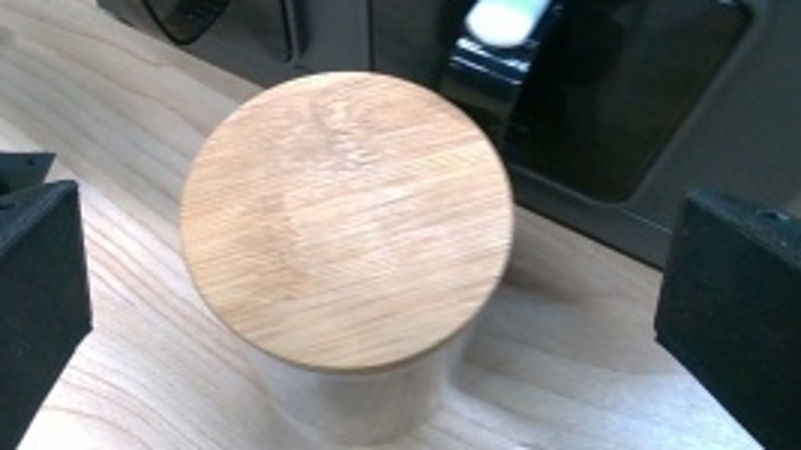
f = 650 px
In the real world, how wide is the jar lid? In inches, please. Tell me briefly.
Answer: About 2.6 inches.
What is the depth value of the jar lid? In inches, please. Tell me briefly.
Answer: 5.2 inches.
